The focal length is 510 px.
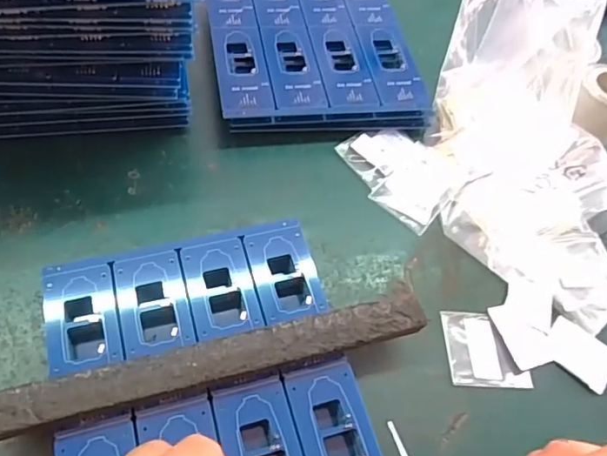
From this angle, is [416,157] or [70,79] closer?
[70,79]

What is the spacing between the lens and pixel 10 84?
0.308 meters

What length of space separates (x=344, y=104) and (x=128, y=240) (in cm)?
18.9

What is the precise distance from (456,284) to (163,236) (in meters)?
0.202

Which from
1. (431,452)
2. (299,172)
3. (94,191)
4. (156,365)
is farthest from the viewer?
(299,172)

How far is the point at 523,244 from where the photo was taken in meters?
0.381

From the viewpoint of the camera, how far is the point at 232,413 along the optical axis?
275mm

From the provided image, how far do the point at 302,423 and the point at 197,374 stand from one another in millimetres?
64

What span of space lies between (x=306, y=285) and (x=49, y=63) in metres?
0.212

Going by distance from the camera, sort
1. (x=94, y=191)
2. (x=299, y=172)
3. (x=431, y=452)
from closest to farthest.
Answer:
(x=431, y=452), (x=94, y=191), (x=299, y=172)

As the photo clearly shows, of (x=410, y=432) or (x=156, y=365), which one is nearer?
(x=156, y=365)

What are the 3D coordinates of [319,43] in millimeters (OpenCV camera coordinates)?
(13, -152, 417)

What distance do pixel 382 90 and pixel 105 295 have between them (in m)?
0.256

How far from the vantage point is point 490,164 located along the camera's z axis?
385 mm

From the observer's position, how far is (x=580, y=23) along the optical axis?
1.147ft

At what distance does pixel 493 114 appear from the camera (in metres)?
0.390

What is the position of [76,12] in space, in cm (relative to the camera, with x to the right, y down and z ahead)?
(-12.4, -11.8, 26.3)

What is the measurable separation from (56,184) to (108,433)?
17.4 cm

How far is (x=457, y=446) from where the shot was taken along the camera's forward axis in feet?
1.015

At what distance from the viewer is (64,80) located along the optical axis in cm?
31.0

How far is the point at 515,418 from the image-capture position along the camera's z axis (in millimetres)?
326

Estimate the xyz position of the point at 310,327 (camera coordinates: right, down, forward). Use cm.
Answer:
(0.3, 5.5, 28.8)

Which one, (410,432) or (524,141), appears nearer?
(410,432)
